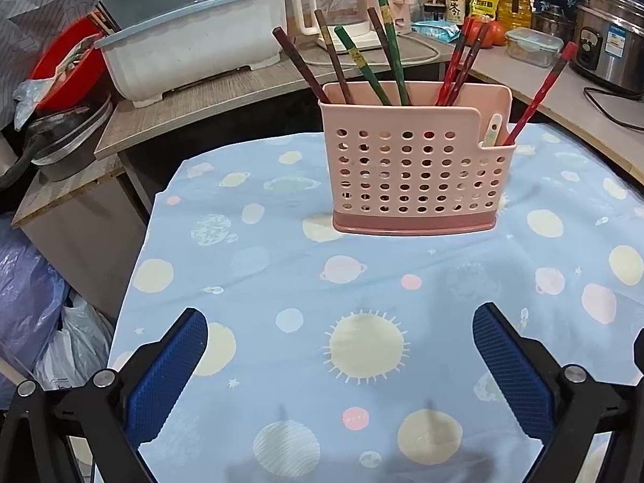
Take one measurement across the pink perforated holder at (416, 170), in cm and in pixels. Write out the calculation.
Actual size ≈ 15.9 cm
Edges: (417, 81), (417, 235)
Apparent size = 235 − 81 = 154 px
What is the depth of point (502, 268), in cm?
29.5
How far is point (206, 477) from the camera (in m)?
0.170
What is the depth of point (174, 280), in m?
0.315
